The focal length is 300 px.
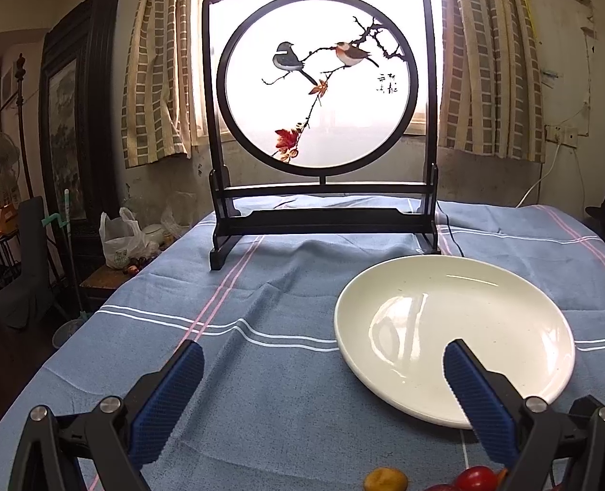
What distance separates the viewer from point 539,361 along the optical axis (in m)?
0.20

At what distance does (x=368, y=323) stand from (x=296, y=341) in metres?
0.08

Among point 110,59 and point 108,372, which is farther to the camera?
point 110,59

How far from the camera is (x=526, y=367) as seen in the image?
20.3cm

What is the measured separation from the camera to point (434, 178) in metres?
0.40

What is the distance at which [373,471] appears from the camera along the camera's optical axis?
0.15 metres

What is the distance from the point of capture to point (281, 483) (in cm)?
15.4

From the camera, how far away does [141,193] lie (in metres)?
1.35

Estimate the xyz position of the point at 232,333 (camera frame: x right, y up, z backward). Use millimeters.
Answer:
(-73, -89, -287)

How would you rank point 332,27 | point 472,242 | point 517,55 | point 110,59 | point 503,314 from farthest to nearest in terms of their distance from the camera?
point 110,59
point 517,55
point 472,242
point 332,27
point 503,314

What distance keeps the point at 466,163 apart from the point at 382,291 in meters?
0.94

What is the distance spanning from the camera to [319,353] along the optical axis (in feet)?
0.90

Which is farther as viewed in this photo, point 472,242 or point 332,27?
point 472,242

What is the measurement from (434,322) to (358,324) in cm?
8.6

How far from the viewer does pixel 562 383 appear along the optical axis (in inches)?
5.84

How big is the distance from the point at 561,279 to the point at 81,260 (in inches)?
73.79

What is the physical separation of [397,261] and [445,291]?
7.3 centimetres

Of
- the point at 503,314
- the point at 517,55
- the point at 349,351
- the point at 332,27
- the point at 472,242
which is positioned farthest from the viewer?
the point at 517,55

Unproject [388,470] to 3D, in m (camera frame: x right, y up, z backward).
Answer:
(0.052, -0.142, -0.140)

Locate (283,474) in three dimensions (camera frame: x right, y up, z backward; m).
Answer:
(-0.016, -0.159, -0.161)

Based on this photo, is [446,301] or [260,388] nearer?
[260,388]

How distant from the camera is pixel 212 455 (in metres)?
0.17

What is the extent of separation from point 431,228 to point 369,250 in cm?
10.9
